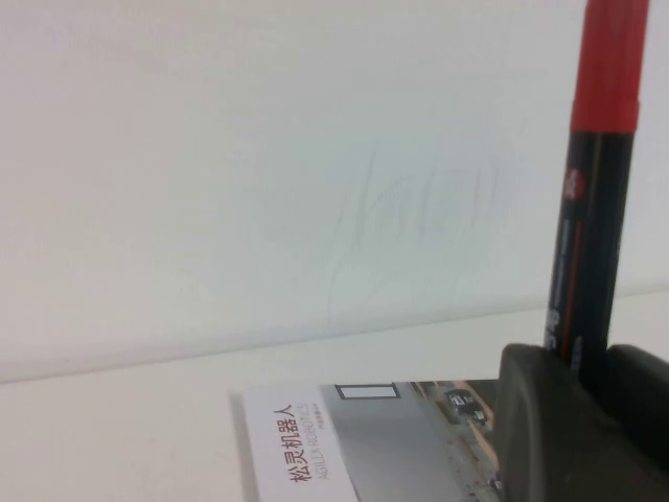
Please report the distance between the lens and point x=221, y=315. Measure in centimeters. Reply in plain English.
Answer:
From the viewpoint of this photo, point x=221, y=315 is 45.4cm away.
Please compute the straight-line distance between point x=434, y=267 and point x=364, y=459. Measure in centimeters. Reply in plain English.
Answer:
The estimated distance from point x=364, y=459 to point x=434, y=267 is 19.7cm.
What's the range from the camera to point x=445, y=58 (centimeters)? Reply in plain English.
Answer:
Measured from the camera, point x=445, y=58 is 43.8cm away.
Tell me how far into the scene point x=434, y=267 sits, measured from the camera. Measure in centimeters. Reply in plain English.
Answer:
Looking through the camera, point x=434, y=267 is about 51.8cm away.
